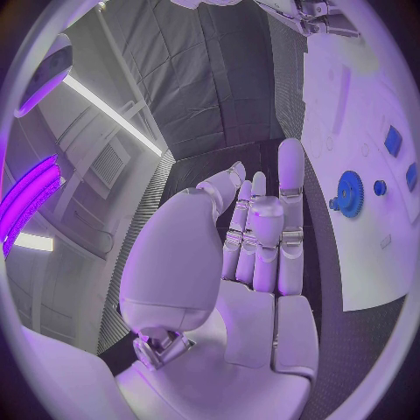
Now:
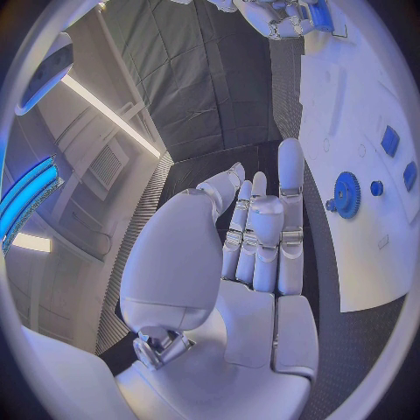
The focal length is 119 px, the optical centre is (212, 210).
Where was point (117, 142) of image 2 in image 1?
[119, 140]
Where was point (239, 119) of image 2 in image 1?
[241, 117]
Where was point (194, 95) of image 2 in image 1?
[196, 93]
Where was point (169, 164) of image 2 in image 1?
[170, 162]
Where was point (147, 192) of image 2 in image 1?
[149, 190]
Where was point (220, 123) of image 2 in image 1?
[222, 121]
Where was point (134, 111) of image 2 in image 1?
[135, 110]
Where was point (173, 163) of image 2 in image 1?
[175, 161]
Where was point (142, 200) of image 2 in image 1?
[144, 199]
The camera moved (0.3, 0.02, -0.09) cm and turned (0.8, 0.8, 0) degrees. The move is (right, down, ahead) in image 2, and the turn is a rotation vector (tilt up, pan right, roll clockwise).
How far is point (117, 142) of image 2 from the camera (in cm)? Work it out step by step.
In image 1: (119, 140)
Lens distortion: too large to triangulate
Depth by eye ≈ 157.3 cm
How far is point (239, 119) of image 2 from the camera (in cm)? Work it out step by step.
In image 1: (241, 117)
Lens distortion: too large to triangulate
Depth by eye ≈ 105.7 cm
